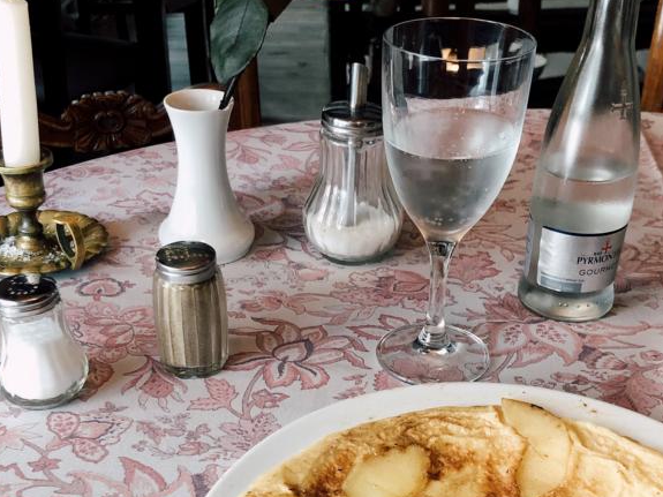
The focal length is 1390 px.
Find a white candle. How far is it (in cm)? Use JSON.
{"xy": [15, 82], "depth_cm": 78.3}
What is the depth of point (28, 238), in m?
0.848
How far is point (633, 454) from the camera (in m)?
0.655
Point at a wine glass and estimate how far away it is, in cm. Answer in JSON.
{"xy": [449, 162], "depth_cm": 70.8}
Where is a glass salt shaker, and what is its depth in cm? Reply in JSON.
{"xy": [352, 183], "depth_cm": 82.1}
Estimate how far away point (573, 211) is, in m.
0.795
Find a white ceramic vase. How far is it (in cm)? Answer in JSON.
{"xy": [204, 178], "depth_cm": 82.4}
